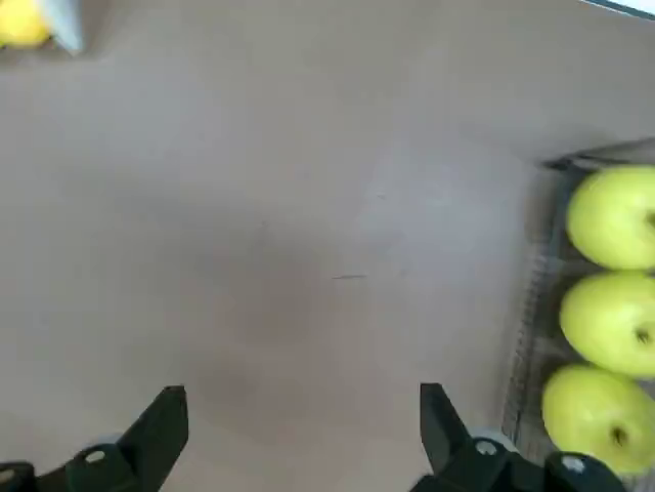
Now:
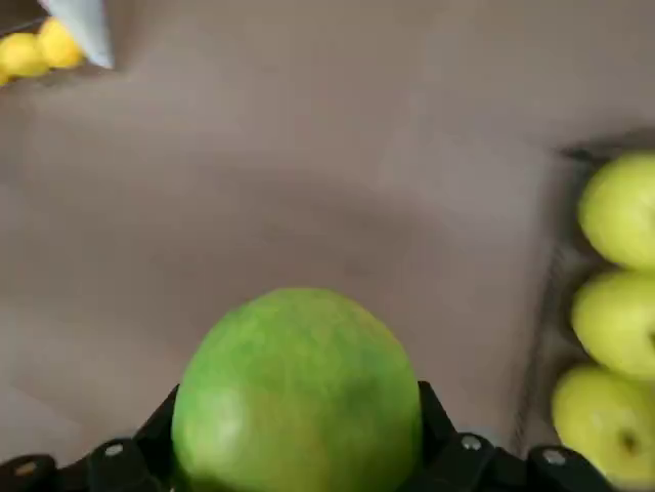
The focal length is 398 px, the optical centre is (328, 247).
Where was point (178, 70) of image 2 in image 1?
[160, 60]
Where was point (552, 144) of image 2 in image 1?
[536, 155]
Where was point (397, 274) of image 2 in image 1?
[389, 279]
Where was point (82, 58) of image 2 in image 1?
[47, 36]
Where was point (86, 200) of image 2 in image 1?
[41, 196]
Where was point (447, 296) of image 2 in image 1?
[438, 301]
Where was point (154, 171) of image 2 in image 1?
[126, 167]
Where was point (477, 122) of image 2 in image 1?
[469, 132]
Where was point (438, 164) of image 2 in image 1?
[431, 171]
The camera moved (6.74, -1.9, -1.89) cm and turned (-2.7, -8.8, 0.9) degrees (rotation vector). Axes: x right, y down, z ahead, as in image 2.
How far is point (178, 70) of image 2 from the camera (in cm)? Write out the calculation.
Same point in image 1: (160, 60)
Lens distortion: small
Without the rotation = (160, 60) rotated by (2.7, 8.8, -0.9) degrees = (222, 49)
Shift in x = 222 - 178 = 44 px
Pixels from centre = 222 - 328 = -106 px
Depth = (focal length * move right - pixels from centre * move ahead) / shift = (398 * 6.74 - (-106) * (-1.89)) / 44 = (2682.52 - 200.34) / 44 = 2482.18 / 44 = 56.4 cm
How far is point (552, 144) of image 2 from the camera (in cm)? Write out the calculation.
Same point in image 1: (536, 155)
Lens distortion: small
Without the rotation = (536, 155) rotated by (2.7, 8.8, -0.9) degrees = (623, 120)
Shift in x = 623 - 552 = 71 px
Pixels from centre = 623 - 328 = 295 px
Depth = (focal length * move right - pixels from centre * move ahead) / shift = (398 * 6.74 - 295 * (-1.89)) / 71 = (2682.52 - (-557.55)) / 71 = 3240.07 / 71 = 45.6 cm
